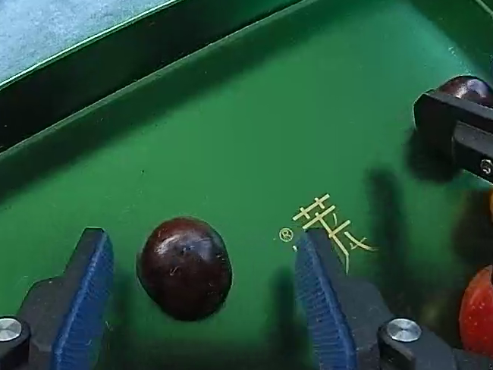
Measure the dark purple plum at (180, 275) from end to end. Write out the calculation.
True size ≈ 2.6 cm
Edge pixels: (153, 302), (220, 236)
Apparent size = √((220 - 153)² + (302 - 236)²) = 94 px
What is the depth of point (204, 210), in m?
0.148
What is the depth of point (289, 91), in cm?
17.2
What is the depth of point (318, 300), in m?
0.095
